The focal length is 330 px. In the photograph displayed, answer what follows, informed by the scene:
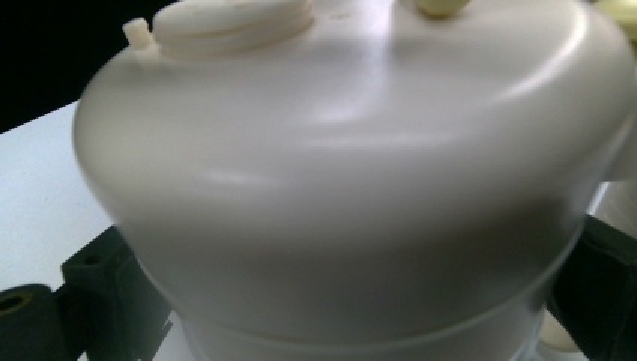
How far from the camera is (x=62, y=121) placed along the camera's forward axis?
325 millimetres

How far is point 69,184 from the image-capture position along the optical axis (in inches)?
9.24

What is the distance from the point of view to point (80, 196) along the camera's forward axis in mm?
221

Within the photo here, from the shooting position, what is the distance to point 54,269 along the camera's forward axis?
17.3 cm

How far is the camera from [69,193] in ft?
0.741

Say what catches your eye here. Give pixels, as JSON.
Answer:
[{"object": "label-free white container", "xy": [353, 172]}]

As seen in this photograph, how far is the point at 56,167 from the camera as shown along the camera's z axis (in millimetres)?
255

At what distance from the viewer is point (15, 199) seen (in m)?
0.229

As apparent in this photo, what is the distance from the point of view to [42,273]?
0.173 metres
